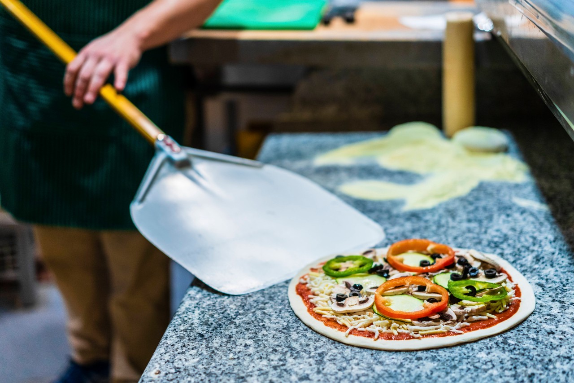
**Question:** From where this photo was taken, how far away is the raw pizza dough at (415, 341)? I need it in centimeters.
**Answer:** 99.8

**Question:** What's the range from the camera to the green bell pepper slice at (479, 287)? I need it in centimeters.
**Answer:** 106.8

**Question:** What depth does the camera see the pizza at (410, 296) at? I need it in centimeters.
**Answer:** 106.6

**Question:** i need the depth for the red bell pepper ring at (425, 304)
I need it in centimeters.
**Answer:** 104.0

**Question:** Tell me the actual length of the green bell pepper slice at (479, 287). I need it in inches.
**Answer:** 2.8

